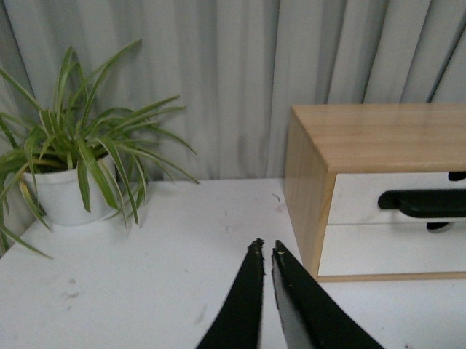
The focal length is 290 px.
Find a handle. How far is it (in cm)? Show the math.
Location: (437, 203)
Edge pixels: (421, 189), (422, 217)
Size in the image = sqrt((422 - 421)^2 + (217 - 189)^2) = 28 px
Real size ≈ 3.6 cm
Depth = focal length * real size / size in the image = 290 * 3.6 / 28 = 37.3 cm
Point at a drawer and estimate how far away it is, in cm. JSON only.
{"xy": [365, 249], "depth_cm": 41.0}
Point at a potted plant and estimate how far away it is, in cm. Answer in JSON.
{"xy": [78, 142], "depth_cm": 50.1}
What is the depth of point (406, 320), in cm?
39.4
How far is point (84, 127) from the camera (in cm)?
57.6
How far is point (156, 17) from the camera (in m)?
0.523
